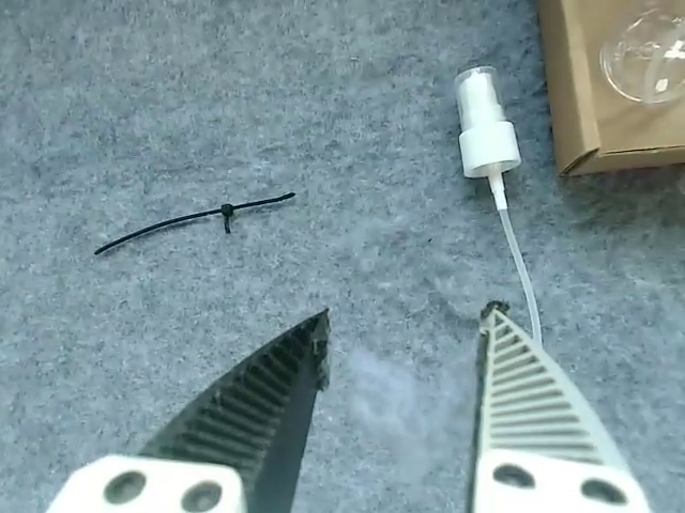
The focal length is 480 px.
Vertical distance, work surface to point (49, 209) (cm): 0
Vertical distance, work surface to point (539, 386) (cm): 11
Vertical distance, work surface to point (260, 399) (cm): 12
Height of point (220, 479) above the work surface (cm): 15
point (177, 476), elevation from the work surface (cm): 15
